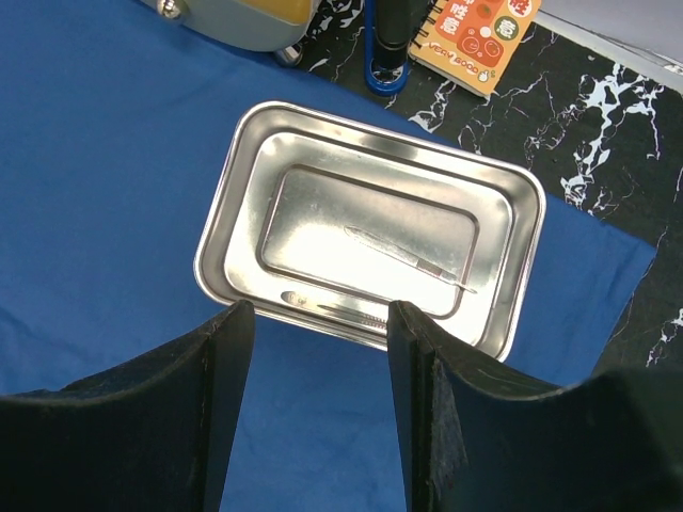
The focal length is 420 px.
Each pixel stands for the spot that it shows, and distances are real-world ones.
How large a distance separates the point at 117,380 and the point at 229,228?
0.281 metres

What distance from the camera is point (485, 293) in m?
0.347

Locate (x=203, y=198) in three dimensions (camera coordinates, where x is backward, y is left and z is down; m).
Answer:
(-0.356, 0.118, -0.052)

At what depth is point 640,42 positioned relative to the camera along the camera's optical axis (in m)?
0.369

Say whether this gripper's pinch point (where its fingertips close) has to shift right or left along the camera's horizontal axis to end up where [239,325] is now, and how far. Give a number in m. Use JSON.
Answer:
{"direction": "left", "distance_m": 0.022}

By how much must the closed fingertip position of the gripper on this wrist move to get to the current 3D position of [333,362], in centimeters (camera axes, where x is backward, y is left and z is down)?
(-19.3, -0.1, 6.7)

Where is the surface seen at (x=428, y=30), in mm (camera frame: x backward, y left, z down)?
(-358, -74, -197)

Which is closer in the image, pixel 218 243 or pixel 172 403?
pixel 172 403

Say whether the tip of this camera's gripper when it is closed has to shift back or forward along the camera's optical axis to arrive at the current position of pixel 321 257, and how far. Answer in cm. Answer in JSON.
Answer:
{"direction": "forward", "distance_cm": 20.2}

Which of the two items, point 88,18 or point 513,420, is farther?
point 88,18

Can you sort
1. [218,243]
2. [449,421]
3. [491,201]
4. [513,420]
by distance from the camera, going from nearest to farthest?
[513,420]
[449,421]
[218,243]
[491,201]

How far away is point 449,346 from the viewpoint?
0.098 meters

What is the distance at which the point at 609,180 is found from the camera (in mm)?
359

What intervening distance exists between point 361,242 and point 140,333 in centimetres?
19.8

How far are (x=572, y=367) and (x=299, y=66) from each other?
1.126 feet

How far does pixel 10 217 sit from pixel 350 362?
1.033ft

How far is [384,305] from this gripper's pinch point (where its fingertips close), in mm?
204

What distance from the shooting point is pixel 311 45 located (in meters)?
0.372

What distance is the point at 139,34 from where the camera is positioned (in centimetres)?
36.4

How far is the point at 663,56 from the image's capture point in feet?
1.207

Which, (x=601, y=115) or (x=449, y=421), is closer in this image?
(x=449, y=421)

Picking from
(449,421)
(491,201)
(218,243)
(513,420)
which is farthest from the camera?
(491,201)

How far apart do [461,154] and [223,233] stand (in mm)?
194

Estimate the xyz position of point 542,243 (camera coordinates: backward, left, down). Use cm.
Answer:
(-34.8, -16.7, -1.4)

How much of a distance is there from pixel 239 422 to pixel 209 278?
121 millimetres

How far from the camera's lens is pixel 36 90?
364 millimetres

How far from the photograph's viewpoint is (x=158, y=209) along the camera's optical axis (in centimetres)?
35.5
